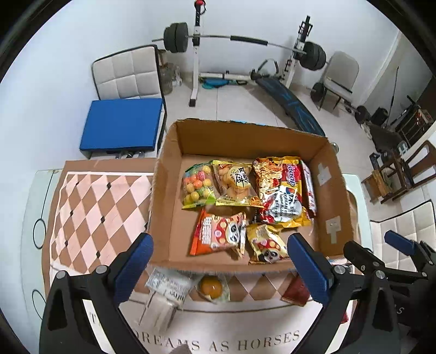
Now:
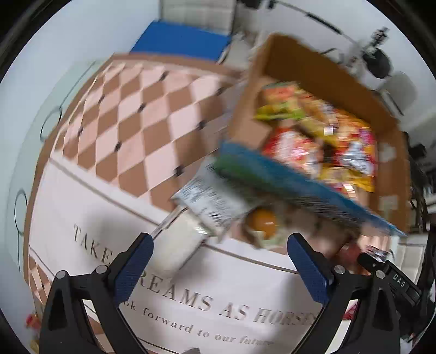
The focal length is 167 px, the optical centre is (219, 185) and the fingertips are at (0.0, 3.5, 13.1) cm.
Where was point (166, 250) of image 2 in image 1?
[154, 318]
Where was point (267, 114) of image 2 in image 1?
[190, 202]
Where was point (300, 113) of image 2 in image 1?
[214, 196]
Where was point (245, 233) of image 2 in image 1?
[201, 297]
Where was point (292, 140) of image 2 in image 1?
[211, 225]
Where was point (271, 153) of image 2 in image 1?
[199, 238]
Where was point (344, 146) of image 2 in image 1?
[267, 201]
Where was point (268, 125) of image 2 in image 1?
[194, 211]
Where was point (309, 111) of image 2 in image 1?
[225, 184]
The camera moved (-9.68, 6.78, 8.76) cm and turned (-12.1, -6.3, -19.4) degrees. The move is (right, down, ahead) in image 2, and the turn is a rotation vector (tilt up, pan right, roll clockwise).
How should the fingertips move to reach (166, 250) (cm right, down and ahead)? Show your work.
Match in image 1: (154, 318)
Lens distortion: too large to triangulate
Depth by eye ≈ 20.9 cm
Right of the camera ≈ -7.4 cm
Down from the camera ≈ 8.9 cm
From the fingertips = (right, down, depth) - fingertips = (-7.4, 8.9, 20.9) - (0.0, 3.5, 13.1) = (-7.4, 5.4, 7.8) cm
Would the fingertips close on that exact spot? no
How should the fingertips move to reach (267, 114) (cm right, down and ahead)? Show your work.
Match in image 1: (190, 202)
Lens distortion: too large to triangulate
Depth by eye ≈ 25.4 cm
Right of the camera ≈ 7.9 cm
Down from the camera ≈ -11.9 cm
From the fingertips = (right, down, depth) - fingertips = (7.9, -11.9, 25.4) - (0.0, 3.5, 13.1) = (7.9, -15.4, 12.3) cm
Would the fingertips close on that exact spot? no
